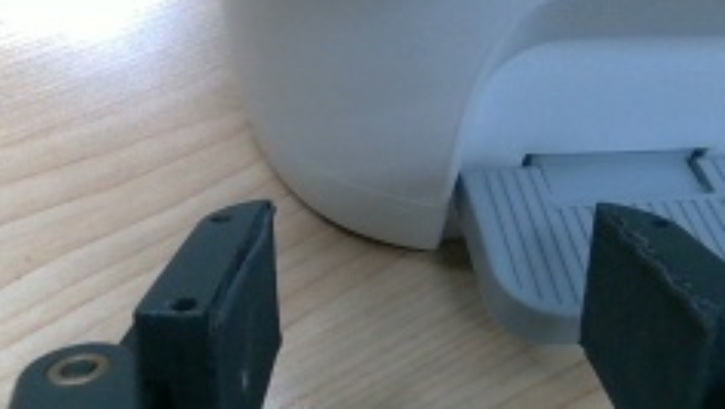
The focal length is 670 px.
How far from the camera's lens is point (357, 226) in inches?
6.21

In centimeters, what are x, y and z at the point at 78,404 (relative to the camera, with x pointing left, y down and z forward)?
(2.9, 2.0, 6.7)

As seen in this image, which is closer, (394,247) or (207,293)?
(207,293)

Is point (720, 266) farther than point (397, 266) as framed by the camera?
No

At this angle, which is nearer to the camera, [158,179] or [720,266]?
[720,266]

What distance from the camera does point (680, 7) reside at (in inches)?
4.24

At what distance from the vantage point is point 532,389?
0.451 ft

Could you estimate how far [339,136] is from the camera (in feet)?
0.45

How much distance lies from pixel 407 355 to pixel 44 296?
8.2cm

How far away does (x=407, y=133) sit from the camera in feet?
0.42

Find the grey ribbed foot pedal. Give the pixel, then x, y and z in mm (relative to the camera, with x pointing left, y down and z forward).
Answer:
[536,247], at (-32, 8, 120)

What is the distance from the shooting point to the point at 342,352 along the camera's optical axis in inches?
5.60

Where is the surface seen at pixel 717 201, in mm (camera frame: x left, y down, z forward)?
(-73, -1, 134)

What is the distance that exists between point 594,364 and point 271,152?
0.09 m

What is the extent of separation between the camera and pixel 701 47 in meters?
0.12

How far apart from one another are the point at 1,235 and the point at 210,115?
0.06m

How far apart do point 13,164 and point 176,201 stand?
0.145 feet

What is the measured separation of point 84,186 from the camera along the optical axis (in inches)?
6.72
